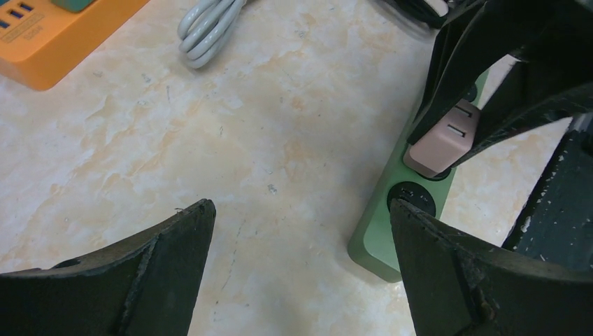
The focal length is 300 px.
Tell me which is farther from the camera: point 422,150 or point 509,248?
point 509,248

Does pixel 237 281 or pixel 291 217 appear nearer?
pixel 237 281

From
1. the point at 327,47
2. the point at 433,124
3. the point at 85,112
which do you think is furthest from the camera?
the point at 327,47

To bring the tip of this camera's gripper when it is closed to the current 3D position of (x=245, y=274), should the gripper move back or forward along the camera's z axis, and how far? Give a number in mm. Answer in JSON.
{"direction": "forward", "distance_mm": 55}

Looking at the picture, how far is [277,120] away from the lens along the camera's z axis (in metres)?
0.26

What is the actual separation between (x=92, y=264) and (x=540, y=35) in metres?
0.19

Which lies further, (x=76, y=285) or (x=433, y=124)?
(x=433, y=124)

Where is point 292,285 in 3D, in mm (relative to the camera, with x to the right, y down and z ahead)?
(-6, 81, 206)

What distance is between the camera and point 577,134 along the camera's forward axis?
12.36 inches

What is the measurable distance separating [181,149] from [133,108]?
55 mm

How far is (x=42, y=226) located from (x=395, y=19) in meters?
0.38

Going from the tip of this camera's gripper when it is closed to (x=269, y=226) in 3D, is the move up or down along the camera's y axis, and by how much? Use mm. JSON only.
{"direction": "down", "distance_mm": 23}

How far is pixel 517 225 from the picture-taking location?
10.15 inches

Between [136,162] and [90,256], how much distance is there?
0.16m

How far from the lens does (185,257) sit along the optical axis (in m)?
0.11

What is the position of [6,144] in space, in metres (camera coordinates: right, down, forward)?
(-0.210, -0.017, 0.213)

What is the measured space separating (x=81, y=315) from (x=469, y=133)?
0.669 feet

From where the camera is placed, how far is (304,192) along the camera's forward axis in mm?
237

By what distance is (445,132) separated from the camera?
0.19m

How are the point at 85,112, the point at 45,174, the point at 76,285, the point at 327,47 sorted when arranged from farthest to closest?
the point at 327,47
the point at 85,112
the point at 45,174
the point at 76,285

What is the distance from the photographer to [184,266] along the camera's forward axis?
11.2 centimetres

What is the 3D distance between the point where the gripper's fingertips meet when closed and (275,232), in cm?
7.8

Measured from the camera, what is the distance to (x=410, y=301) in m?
0.12

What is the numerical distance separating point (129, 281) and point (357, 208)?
0.606ft

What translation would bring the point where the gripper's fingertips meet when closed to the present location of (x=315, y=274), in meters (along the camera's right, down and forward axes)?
(0.010, 0.056, 0.063)

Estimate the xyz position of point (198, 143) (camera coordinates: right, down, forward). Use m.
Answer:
(-0.081, -0.020, 0.238)

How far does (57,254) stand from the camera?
0.19 m
